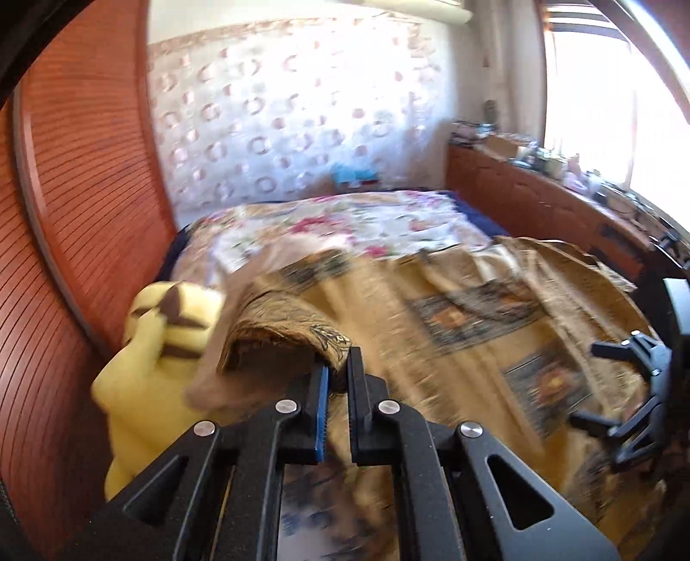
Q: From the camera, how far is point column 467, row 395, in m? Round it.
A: about 0.21 metres
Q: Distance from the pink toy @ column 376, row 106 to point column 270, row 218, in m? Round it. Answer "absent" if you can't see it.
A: absent
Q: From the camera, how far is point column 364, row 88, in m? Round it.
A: about 1.49 metres
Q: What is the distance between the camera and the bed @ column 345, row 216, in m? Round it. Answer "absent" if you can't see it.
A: about 1.14 metres
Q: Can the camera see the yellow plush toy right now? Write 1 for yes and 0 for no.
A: 1
